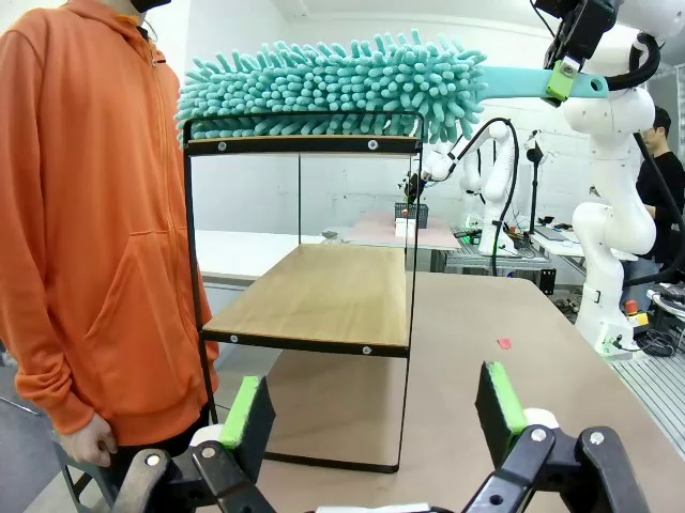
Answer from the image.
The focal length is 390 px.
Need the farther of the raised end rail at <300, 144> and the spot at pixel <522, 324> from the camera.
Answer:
Probably the spot at pixel <522, 324>.
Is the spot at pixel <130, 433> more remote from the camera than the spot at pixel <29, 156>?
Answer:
Yes.
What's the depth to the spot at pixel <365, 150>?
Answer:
It's 29.7 cm away.
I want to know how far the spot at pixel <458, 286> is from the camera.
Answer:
99.8 cm.
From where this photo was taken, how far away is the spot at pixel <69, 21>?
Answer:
Estimated at 34.6 cm.
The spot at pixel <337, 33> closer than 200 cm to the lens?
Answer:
No.
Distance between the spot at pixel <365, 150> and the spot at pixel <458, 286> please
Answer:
About 77.4 cm, straight-line.
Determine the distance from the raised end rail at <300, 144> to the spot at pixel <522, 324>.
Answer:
roughly 65.9 cm
